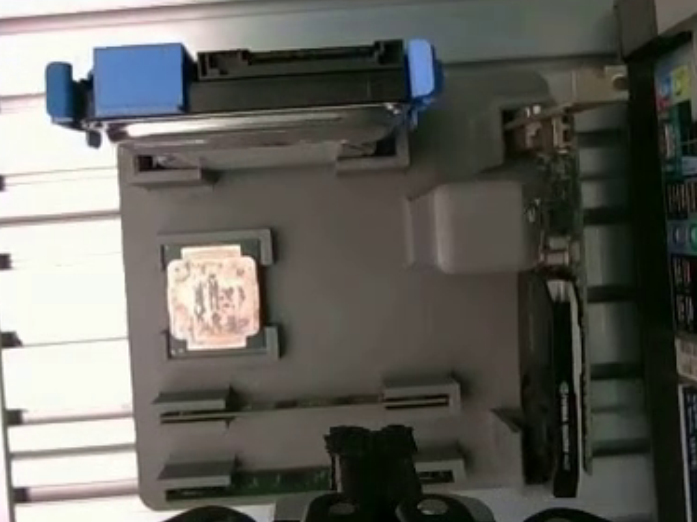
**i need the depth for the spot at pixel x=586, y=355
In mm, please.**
The distance from the camera to the spot at pixel x=586, y=355 is 296 mm.

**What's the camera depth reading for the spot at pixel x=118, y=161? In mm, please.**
From the lens, the spot at pixel x=118, y=161 is about 360 mm away.

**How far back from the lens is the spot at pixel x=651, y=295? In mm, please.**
The range from the camera to the spot at pixel x=651, y=295 is 366 mm.

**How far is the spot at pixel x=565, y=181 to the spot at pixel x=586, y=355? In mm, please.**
As the crow flies, the spot at pixel x=565, y=181 to the spot at pixel x=586, y=355 is 70 mm.

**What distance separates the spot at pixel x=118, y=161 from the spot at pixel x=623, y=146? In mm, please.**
The distance from the spot at pixel x=118, y=161 to the spot at pixel x=623, y=146 is 254 mm.

